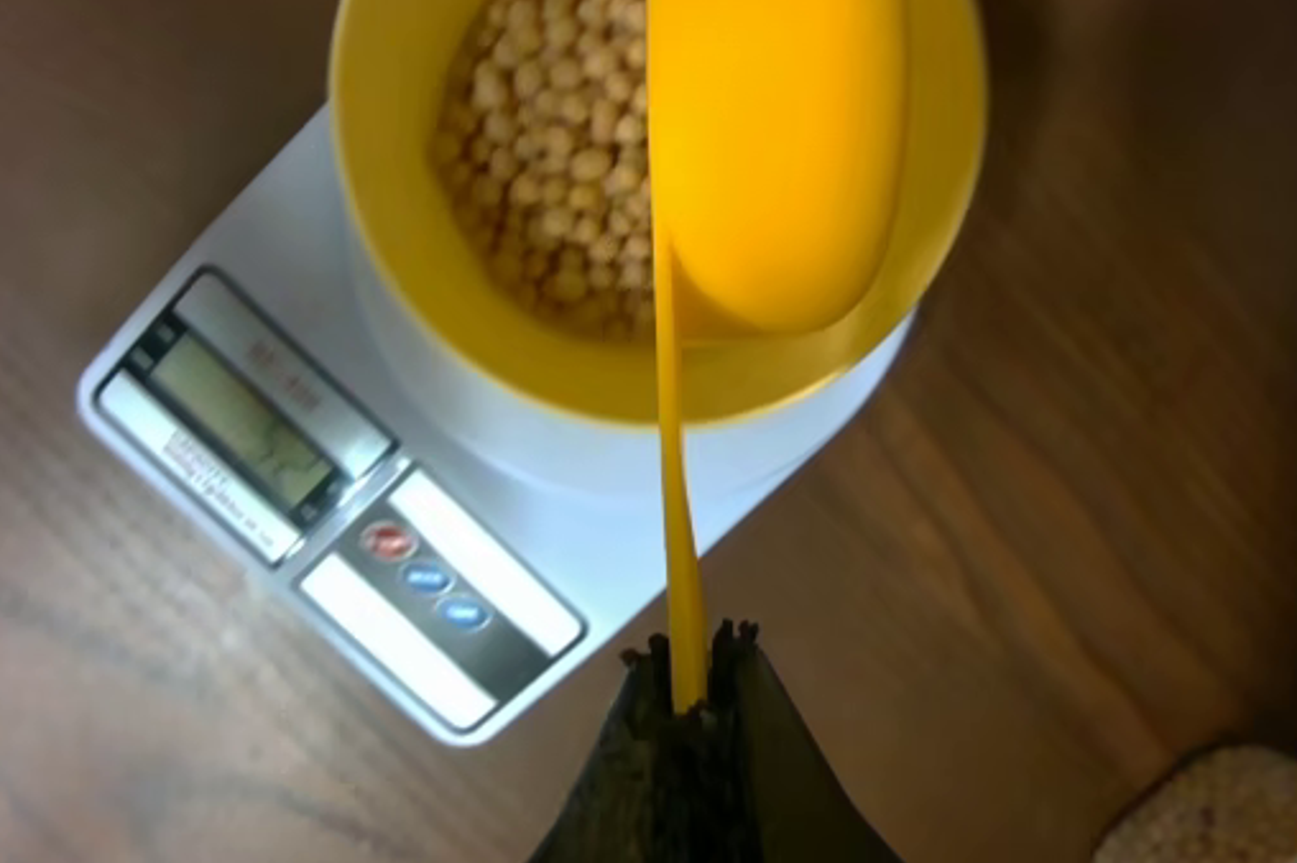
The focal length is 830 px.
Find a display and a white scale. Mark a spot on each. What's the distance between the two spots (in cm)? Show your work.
Display: pixel (197, 381), depth ≈ 22.0 cm
White scale: pixel (440, 511), depth ≈ 22.6 cm
Gap in the image plane ≈ 7.2 cm
Depth gap = 22.6 - 22.0 = 0.6 cm
Straight-line distance = √(gap in the image plane² + depth gap²) = √(7.2² + 0.6²) = 7.2 cm
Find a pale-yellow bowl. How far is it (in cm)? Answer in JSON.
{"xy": [394, 118], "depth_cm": 16.3}
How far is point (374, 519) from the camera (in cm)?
22.8
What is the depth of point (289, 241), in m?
0.210
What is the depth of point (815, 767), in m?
0.066
